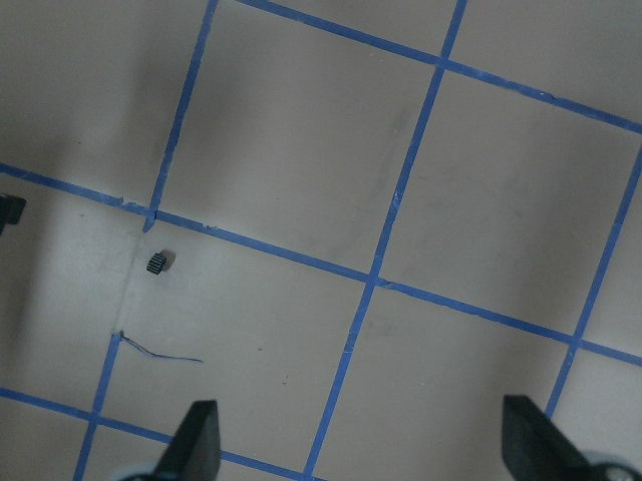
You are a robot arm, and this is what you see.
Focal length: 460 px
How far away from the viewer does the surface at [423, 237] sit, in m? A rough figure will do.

Looks like 0.50 metres.

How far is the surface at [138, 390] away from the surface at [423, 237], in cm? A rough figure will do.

About 36 centimetres.

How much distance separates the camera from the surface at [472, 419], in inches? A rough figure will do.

Close to 21 inches.

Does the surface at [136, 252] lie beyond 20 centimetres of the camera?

yes

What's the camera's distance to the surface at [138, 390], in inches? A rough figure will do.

Somewhere near 20 inches.

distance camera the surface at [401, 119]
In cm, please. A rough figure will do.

49 centimetres, roughly.

